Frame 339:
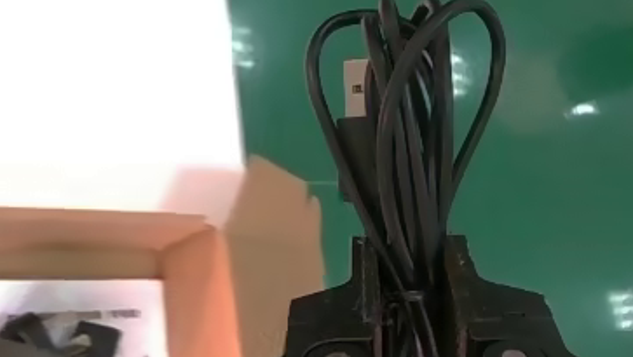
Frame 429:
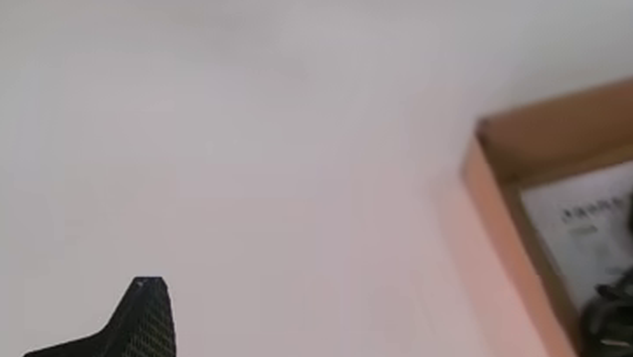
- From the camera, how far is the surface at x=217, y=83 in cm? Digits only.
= 48.2
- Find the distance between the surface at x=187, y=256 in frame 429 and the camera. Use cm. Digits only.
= 41.3
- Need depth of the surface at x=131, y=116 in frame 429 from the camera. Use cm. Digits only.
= 46.5
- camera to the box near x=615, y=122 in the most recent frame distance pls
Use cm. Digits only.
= 42.8
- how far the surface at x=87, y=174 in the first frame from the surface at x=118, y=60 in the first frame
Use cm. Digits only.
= 7.6
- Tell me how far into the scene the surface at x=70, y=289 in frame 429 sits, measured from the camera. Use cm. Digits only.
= 40.0
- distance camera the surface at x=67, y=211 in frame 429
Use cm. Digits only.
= 42.6
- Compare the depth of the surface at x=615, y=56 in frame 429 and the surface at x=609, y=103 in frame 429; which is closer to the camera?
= surface at x=609, y=103 in frame 429
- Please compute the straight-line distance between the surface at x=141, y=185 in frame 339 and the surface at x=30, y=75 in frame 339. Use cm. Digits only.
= 8.4
